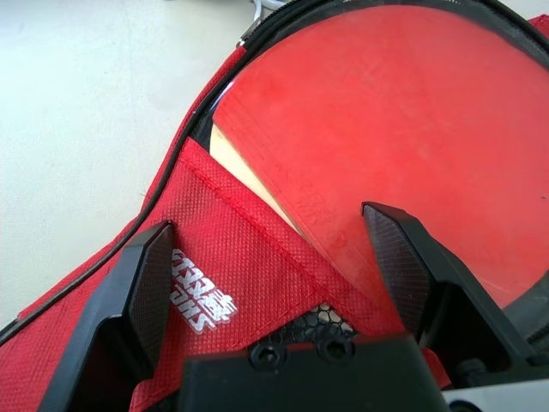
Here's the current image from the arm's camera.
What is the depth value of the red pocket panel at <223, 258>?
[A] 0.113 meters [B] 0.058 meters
[A]
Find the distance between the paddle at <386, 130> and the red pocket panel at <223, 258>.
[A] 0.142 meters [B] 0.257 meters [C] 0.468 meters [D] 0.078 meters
[D]
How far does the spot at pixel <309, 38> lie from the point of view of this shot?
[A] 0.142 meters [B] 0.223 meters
[A]
